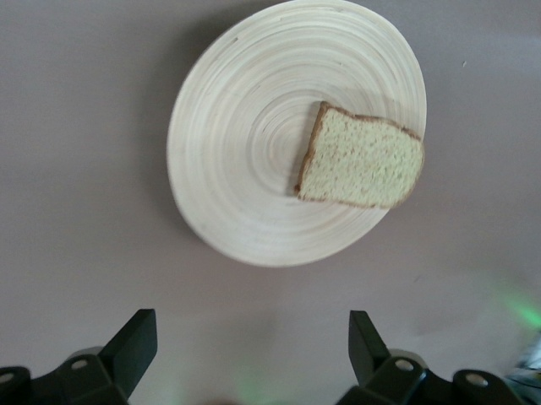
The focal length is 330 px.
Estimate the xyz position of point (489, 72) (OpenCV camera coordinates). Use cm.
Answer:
(29.6, -18.3, 44.3)

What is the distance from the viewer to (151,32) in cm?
29.8

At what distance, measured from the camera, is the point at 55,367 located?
17.32 inches

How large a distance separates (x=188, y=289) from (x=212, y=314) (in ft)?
0.209

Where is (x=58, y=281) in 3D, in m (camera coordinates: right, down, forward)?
(-0.252, 0.089, 0.382)

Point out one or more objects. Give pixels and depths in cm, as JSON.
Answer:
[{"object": "plate", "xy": [246, 152], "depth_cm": 37.1}]

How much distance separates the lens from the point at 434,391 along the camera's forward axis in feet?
0.325

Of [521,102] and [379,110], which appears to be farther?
[521,102]

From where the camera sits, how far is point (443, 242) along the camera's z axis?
58.9 cm

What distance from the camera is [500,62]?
0.440 metres

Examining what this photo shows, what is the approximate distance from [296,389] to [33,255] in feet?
1.777

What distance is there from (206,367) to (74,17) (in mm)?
507

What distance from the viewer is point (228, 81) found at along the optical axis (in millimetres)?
317

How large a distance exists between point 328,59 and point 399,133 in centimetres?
12.0

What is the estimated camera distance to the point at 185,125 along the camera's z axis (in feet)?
1.040

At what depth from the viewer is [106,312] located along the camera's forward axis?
1.395 feet

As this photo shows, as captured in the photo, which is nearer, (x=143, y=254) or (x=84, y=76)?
(x=84, y=76)

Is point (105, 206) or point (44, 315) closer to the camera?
point (105, 206)
